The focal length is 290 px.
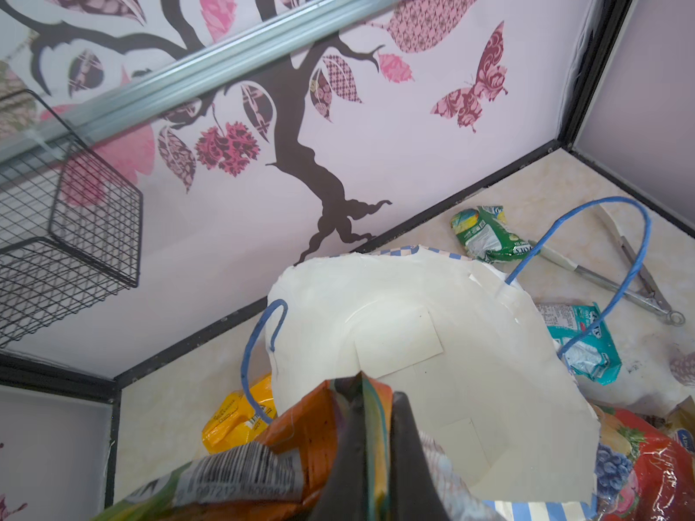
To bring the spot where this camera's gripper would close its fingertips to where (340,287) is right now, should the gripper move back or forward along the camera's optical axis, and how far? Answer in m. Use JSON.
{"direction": "forward", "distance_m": 0.321}

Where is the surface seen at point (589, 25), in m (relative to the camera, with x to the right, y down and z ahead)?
(0.487, -0.442, 0.524)

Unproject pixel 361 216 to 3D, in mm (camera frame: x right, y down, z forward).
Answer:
(34, -93, 641)

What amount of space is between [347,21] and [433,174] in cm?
35.5

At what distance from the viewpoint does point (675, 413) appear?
0.35 m

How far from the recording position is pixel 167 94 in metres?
0.35

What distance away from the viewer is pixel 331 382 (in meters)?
0.10

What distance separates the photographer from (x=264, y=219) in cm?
55.2

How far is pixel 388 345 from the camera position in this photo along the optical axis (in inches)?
20.94

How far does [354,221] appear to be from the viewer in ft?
2.11

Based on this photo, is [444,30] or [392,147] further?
[392,147]

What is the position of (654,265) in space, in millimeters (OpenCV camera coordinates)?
(561, 9, 480)

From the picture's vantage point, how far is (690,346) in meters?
0.41

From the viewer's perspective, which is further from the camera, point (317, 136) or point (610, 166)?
point (610, 166)

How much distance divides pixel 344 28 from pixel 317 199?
262 mm

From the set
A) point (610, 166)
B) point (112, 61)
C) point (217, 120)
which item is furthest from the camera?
point (610, 166)

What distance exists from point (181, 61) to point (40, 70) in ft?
0.42

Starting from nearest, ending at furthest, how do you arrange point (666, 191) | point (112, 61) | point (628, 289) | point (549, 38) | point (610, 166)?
point (112, 61), point (628, 289), point (549, 38), point (666, 191), point (610, 166)

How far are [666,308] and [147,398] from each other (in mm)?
942

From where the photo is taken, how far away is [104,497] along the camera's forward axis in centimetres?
56.4

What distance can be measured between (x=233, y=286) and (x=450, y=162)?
21.09 inches

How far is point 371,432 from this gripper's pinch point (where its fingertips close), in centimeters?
2.2

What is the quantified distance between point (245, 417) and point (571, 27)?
85.5 centimetres

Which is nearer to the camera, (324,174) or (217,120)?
(217,120)

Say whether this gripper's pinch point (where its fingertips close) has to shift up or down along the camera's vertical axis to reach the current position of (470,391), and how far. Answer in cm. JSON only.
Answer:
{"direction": "down", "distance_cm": 15.3}

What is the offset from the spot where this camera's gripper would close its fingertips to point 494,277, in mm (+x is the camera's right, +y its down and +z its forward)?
(147, -30, 197)

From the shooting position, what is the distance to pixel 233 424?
1.381 ft
